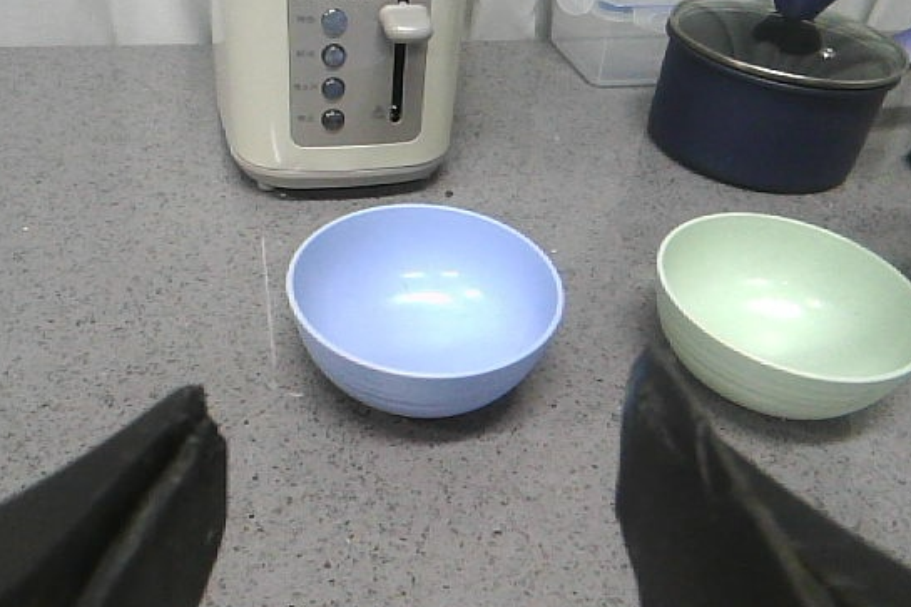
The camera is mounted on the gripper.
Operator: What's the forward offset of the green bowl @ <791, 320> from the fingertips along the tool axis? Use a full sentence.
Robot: The along-axis distance from the fingertips to the green bowl @ <791, 320> works out to 32.9 cm.
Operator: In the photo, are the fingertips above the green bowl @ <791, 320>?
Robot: No.
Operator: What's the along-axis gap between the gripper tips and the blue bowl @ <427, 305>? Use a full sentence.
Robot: Along where the gripper points, the separation between its tips and the blue bowl @ <427, 305> is 32.2 cm.
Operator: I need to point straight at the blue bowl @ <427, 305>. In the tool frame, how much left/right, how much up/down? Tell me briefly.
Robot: The gripper should go 0.3 cm left and 10.6 cm down.
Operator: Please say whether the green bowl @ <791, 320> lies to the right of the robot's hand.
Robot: yes
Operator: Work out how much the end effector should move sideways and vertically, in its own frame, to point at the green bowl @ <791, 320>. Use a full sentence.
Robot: It's 20.3 cm right and 11.9 cm down in the gripper's frame.
